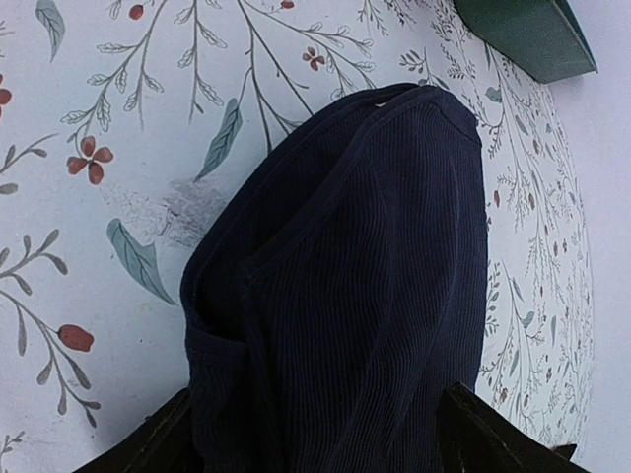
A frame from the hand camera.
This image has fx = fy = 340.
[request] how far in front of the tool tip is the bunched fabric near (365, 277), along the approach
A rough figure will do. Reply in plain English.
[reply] Around 4 cm forward.
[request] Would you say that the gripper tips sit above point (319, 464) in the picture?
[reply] Yes.
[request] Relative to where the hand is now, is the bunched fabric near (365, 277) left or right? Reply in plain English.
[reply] Right, judging by the image.
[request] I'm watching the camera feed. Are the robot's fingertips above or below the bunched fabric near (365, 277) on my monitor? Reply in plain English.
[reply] The robot's fingertips appear below the bunched fabric near (365, 277) in the picture.
